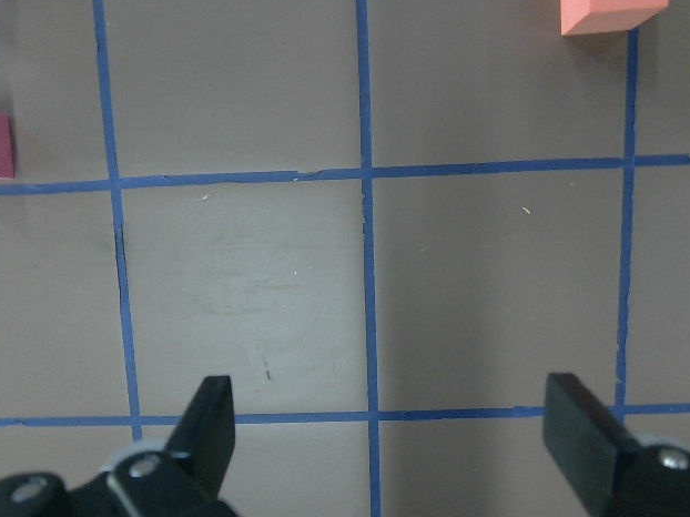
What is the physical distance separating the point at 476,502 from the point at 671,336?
0.820 ft

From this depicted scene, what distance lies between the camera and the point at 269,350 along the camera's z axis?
1.677 ft

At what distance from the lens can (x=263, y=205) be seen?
1.614ft

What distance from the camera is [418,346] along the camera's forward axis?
0.50 metres

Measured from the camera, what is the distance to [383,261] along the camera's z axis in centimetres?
49.3

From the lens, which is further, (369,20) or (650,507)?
(369,20)

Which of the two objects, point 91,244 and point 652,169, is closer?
point 652,169

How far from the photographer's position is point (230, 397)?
14.2 cm

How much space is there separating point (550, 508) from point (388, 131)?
408mm

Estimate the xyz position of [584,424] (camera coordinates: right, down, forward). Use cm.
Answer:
(5.5, 3.8, 11.8)

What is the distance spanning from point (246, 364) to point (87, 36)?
342mm

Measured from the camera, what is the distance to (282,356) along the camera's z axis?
511 mm

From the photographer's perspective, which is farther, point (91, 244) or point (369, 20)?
point (91, 244)

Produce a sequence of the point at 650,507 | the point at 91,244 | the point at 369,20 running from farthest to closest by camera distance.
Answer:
the point at 91,244, the point at 369,20, the point at 650,507

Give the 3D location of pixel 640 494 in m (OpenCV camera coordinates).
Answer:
(0.050, 0.040, 0.087)

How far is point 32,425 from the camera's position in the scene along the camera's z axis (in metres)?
0.53

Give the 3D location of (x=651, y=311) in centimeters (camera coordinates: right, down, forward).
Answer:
(29.1, 5.0, 48.7)

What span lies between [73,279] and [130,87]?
0.19m

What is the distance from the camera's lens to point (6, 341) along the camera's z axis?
52.3cm

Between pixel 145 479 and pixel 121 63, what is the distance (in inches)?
18.69

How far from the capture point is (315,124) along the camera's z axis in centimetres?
47.9

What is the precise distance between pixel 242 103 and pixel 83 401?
33.7 cm

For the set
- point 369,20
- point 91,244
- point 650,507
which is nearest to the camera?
point 650,507
